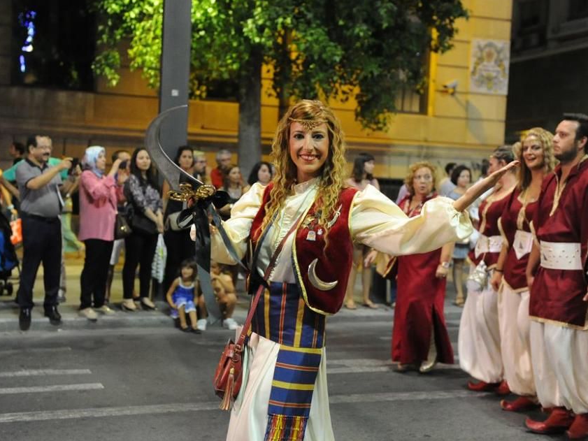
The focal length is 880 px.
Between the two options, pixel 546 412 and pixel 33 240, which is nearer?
pixel 546 412

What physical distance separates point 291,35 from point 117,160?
5.87 m

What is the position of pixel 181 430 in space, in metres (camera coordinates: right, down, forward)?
(-0.76, 1.42, 5.90)

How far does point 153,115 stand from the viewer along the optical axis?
17.0 metres

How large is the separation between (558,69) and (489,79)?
12002 millimetres

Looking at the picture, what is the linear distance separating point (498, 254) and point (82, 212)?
477 cm

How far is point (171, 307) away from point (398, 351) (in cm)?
318

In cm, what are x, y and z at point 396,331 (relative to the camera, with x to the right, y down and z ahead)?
(94, 102, 808)

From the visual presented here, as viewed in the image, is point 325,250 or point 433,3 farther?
point 433,3

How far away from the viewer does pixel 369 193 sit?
3993 mm

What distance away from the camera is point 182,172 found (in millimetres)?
3657

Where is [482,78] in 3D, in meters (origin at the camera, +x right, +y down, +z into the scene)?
(4.33, -3.27, 20.24)

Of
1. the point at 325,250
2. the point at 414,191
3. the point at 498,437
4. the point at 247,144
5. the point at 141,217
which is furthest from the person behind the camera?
the point at 247,144

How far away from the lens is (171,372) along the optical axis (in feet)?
25.0

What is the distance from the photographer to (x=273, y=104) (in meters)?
18.0

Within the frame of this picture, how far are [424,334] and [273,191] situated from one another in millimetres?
4258

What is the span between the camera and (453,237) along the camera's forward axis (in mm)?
3803

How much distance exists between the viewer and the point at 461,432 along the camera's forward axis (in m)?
6.17

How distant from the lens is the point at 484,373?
7331mm

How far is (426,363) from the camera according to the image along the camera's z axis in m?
8.00

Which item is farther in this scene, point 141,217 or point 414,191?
point 141,217

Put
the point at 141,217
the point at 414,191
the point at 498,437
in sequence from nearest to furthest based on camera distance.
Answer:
the point at 498,437
the point at 414,191
the point at 141,217

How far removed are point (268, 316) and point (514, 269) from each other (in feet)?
11.3
